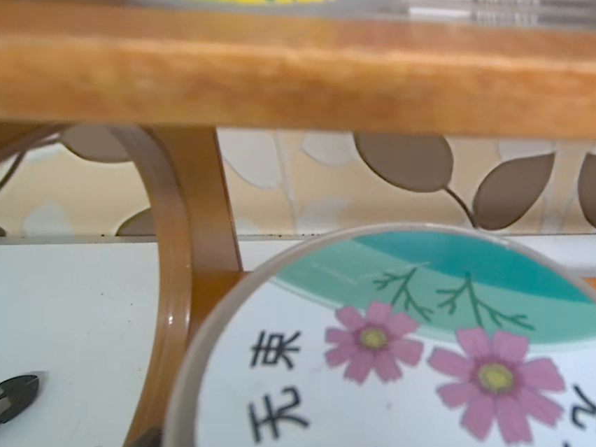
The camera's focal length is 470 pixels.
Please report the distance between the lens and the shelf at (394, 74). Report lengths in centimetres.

4.8 centimetres

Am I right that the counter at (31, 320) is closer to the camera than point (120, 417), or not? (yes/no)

no

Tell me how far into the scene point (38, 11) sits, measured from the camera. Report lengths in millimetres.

59 millimetres

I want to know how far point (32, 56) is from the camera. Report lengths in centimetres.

5.4 centimetres

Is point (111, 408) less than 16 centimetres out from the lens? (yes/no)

no

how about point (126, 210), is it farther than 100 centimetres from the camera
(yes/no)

no

